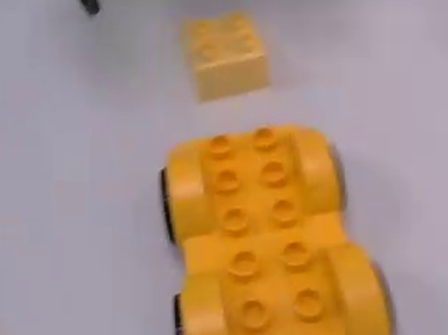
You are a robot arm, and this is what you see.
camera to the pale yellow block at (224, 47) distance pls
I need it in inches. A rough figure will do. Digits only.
10
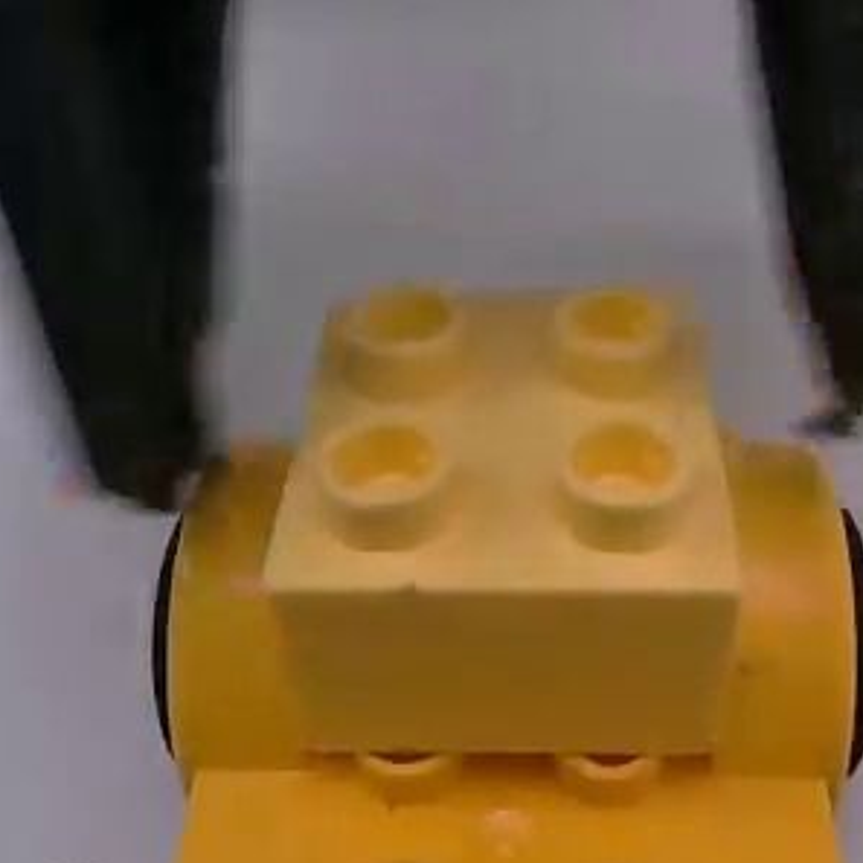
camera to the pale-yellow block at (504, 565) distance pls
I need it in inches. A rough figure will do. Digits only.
3
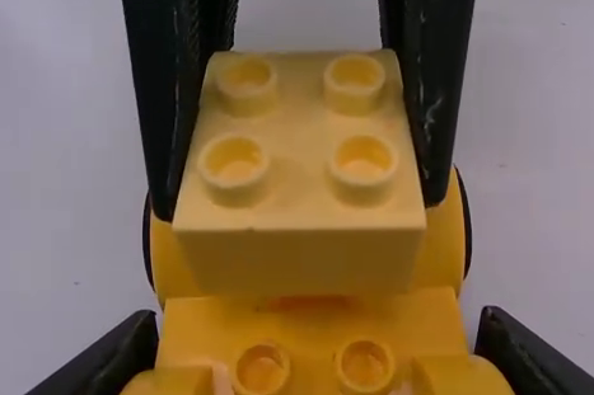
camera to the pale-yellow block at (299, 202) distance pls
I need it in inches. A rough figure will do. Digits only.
3
